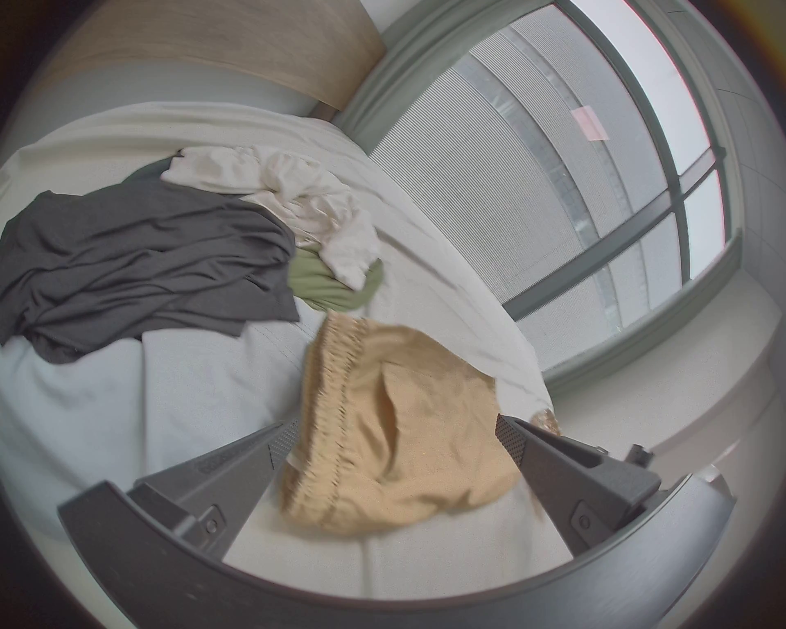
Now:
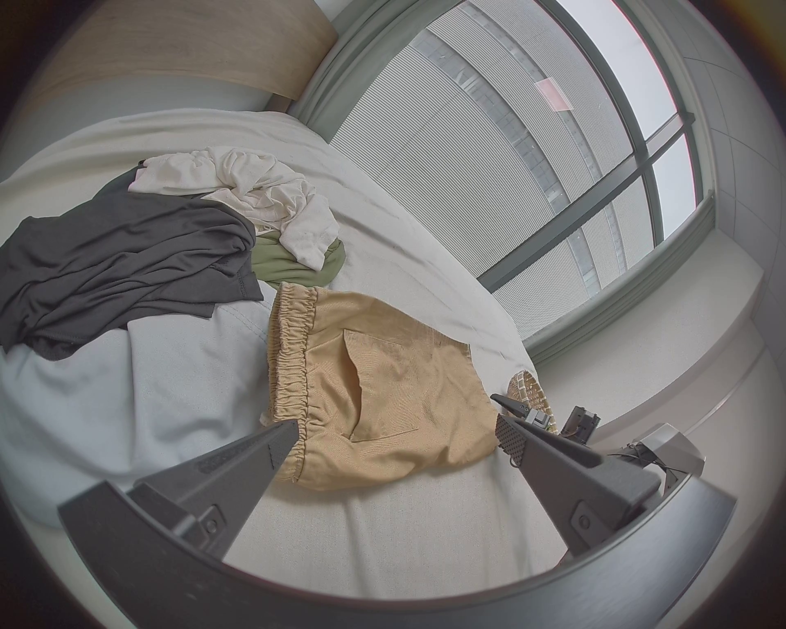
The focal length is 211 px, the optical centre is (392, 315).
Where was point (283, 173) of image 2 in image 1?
[331, 183]
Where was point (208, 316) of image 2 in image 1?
[236, 335]
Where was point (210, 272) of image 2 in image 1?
[243, 284]
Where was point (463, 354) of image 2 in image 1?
[489, 387]
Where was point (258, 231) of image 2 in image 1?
[298, 242]
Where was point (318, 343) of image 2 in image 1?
[359, 379]
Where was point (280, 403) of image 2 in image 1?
[315, 447]
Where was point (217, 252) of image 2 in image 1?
[254, 262]
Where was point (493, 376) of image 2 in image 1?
[515, 411]
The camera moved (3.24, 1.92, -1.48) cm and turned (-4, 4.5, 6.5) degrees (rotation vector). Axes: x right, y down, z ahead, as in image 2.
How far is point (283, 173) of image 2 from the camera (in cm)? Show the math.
Match in image 1: (331, 183)
Lens distortion: too large to triangulate
Depth by eye ~ 26.9 cm
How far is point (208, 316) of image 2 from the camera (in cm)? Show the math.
Match in image 1: (236, 335)
Lens distortion: too large to triangulate
Depth by eye ~ 14.8 cm
